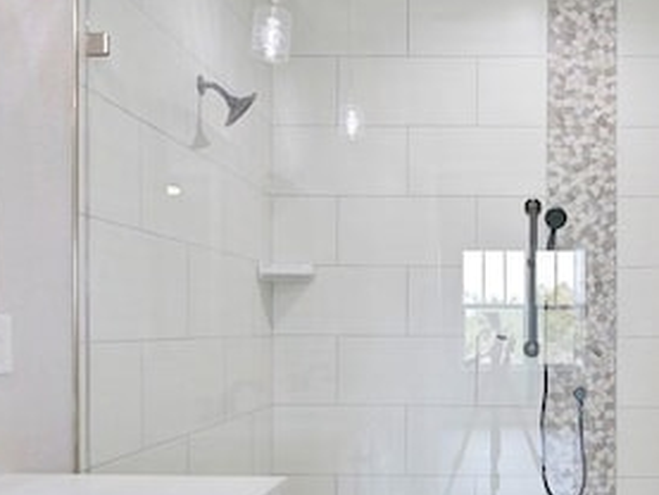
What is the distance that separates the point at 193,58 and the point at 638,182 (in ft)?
4.09

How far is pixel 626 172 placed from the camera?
6.67ft

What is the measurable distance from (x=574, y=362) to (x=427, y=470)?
0.50 m

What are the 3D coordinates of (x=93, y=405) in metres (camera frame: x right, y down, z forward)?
(-0.57, 0.41, 2.10)

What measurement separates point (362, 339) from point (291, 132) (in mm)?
582

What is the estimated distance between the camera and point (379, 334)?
209cm

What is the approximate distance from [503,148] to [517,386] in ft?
2.10

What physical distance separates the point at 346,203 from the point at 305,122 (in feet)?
0.78

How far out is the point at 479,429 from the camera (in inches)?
80.3

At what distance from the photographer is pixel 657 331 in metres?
2.00

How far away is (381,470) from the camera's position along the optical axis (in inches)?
81.8

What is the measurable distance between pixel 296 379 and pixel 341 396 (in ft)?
0.45

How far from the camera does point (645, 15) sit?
7.48 feet

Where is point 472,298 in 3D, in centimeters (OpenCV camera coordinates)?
(38, 14, 203)

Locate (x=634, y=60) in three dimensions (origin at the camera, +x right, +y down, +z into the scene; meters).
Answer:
(0.92, -0.57, 2.27)

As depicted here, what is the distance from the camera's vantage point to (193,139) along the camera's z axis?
2.25 m

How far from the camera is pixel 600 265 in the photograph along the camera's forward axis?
1.99 metres

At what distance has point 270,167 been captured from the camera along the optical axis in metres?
2.20

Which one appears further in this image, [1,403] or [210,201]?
[210,201]

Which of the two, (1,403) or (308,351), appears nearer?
(1,403)
